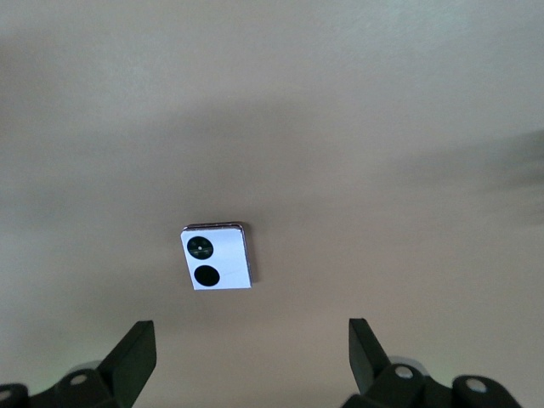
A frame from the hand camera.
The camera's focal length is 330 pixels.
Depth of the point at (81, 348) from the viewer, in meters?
0.493 m
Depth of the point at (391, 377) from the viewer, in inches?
4.0 in
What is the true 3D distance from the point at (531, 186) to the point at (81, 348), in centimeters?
62.4 cm
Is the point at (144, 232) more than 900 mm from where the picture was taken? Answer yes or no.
No
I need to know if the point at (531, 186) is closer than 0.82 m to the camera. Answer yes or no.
Yes
